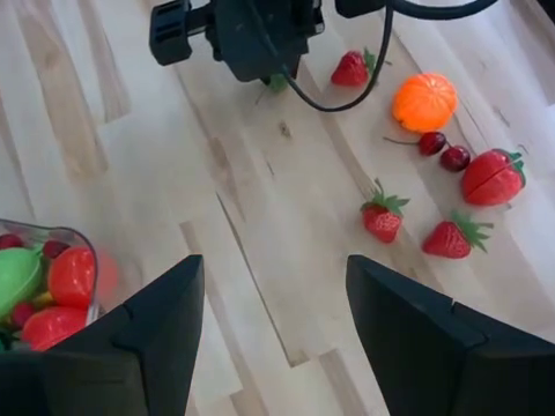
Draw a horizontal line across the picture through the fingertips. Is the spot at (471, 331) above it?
No.
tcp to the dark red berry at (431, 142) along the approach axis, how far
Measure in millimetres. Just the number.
235
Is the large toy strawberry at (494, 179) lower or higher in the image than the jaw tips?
Higher.
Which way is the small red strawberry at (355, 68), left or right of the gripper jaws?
right
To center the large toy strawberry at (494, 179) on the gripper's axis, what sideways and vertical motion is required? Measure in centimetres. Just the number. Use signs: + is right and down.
18.6, 3.0
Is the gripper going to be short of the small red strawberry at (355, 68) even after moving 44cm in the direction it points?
No.
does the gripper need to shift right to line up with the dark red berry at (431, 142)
Yes.
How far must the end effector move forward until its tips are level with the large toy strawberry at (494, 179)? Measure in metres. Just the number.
0.192
